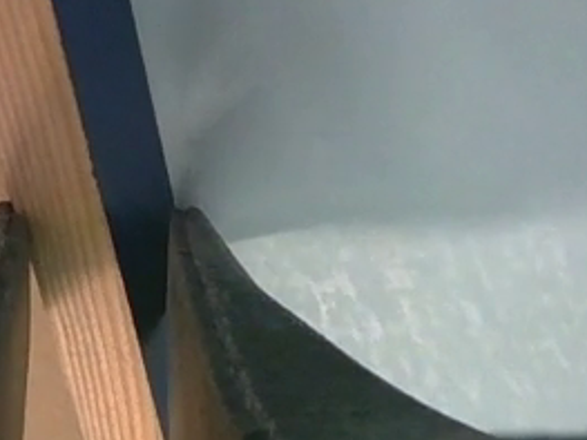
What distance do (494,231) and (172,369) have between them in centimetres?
4.9

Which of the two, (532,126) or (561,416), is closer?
(532,126)

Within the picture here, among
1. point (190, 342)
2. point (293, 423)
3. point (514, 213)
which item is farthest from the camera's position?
point (514, 213)

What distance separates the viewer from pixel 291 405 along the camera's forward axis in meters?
0.079

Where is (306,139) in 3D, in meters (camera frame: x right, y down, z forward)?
(0.001, -0.011, 0.136)

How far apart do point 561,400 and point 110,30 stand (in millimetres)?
82

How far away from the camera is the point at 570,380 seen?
14.6 centimetres

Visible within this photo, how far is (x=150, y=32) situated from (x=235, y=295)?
45 mm

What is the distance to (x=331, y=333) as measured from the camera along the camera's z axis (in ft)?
0.505

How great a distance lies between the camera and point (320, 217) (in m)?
0.143

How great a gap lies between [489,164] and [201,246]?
39 mm

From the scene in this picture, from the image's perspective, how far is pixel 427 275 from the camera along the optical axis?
0.469ft

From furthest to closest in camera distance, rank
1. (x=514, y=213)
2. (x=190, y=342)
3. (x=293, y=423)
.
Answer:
(x=514, y=213), (x=190, y=342), (x=293, y=423)

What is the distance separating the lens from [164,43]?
134 millimetres

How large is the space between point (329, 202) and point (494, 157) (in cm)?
2.4

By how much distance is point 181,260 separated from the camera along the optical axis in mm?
122

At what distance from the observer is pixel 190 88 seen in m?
0.137

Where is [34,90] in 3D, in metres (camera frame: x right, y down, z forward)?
(-0.033, -0.017, 0.120)

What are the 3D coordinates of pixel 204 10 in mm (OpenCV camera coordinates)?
(-12, -28, 129)

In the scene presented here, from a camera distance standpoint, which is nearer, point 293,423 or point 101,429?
point 293,423

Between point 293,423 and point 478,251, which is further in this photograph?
point 478,251

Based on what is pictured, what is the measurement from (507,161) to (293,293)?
0.040 m

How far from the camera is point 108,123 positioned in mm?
127
